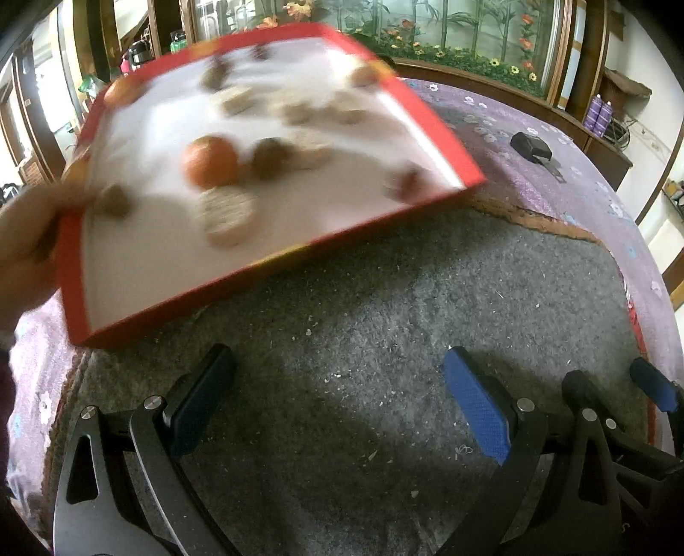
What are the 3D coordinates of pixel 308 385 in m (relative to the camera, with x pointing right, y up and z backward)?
(-0.013, -0.045, -0.105)

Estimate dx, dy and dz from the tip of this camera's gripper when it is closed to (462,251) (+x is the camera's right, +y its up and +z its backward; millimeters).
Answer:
(76, 52, -18)

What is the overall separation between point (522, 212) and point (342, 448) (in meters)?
0.204

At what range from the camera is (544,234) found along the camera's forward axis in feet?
0.515

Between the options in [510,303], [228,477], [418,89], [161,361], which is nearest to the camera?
[228,477]

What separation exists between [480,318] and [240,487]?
139 mm

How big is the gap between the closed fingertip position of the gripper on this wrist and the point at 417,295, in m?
0.049

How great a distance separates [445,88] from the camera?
16.43 inches

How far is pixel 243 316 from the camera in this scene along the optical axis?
0.122m

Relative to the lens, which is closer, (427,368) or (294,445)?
(294,445)

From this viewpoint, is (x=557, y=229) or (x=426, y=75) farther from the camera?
(x=426, y=75)

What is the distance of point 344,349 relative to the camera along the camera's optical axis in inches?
4.54

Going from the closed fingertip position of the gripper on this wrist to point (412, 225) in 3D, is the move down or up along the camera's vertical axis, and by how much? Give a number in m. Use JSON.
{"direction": "up", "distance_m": 0.069}

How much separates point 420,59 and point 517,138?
3.256 ft

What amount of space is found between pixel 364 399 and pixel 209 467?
7.4 cm

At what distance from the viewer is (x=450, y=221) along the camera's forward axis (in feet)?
0.532

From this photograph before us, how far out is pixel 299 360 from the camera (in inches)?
4.38

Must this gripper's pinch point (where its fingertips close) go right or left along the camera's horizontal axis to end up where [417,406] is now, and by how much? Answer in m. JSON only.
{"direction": "right", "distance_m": 0.034}

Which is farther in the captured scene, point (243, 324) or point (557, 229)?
point (557, 229)

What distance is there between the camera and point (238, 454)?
3.33 inches

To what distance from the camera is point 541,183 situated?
21.8 centimetres

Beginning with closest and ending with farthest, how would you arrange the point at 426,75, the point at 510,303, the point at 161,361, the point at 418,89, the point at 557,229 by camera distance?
the point at 161,361 → the point at 510,303 → the point at 557,229 → the point at 418,89 → the point at 426,75

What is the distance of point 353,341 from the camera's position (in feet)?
0.386

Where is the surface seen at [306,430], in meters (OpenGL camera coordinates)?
(-0.013, -0.061, -0.093)

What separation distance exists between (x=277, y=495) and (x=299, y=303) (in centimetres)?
9.0

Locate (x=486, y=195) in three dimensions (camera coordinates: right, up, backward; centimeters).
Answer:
(11.8, 6.7, -17.9)

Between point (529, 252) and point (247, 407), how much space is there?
19.4 centimetres
